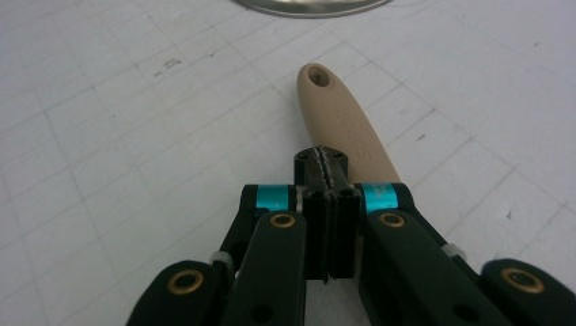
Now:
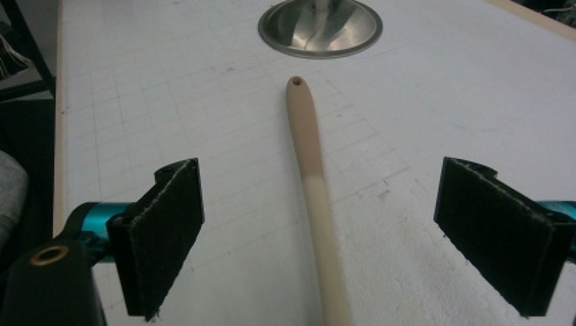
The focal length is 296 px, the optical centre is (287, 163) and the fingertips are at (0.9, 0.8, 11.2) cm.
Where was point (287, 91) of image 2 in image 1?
[301, 97]
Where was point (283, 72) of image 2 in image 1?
[277, 54]
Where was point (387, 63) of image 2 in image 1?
[462, 8]
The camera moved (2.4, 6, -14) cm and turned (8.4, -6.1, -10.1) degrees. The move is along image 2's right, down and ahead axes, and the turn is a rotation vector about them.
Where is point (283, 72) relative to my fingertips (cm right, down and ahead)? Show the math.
Same point in image 1: (277, 54)
Lens distortion: small
Corrected for the turn = (277, 54) rotated by (-8.4, 6.1, 10.1) degrees = (323, 103)
Parallax in x = 323 - 283 = 40 px
Pixels from centre = 323 - 287 = 36 px
Depth = (focal length · move right - pixels from centre · move ahead) / parallax = (296 · 2.4 - 36 · (-14)) / 40 = (710.4 - (-504)) / 40 = 1214.4 / 40 = 30.4 cm
Right of the camera = (x - centre x) · depth / focal length = (283 - 287) · 30.4 / 296 = -0.4 cm
Down from the camera = (y - centre y) · depth / focal length = (72 - 163) · 30.4 / 296 = -9.3 cm
From the fingertips = (right, down, depth) - fingertips = (-0.4, -9.3, 30.4) - (0.9, 0.8, 11.2) = (-1.3, -10.1, 19.2) cm
If I closed now, would that point be between the fingertips? no
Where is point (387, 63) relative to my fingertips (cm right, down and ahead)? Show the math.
Same point in image 1: (462, 8)
Lens distortion: small
Corrected for the turn = (462, 8) rotated by (-8.4, 6.1, 10.1) degrees = (517, 86)
Parallax in x = 517 - 387 = 130 px
Pixels from centre = 517 - 287 = 230 px
Depth = (focal length · move right - pixels from centre · move ahead) / parallax = (296 · 2.4 - 230 · (-14)) / 130 = (710.4 - (-3220)) / 130 = 3930.4 / 130 = 30.2 cm
Right of the camera ≈ 10.4 cm
Down from the camera ≈ -10.3 cm
From the fingertips = (right, down, depth) - fingertips = (10.4, -10.3, 30.2) - (0.9, 0.8, 11.2) = (9.5, -11.1, 19.0) cm
If I closed now, would that point be between the fingertips? no
